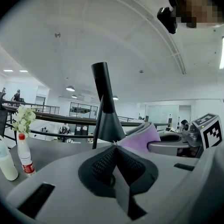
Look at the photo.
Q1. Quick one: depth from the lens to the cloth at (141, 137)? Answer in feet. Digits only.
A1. 0.5

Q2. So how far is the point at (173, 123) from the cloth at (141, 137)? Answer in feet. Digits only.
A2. 17.2

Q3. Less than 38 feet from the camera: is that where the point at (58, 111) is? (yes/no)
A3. Yes

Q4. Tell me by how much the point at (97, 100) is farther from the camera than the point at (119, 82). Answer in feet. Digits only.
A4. 8.1

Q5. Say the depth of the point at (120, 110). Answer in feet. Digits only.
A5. 19.1

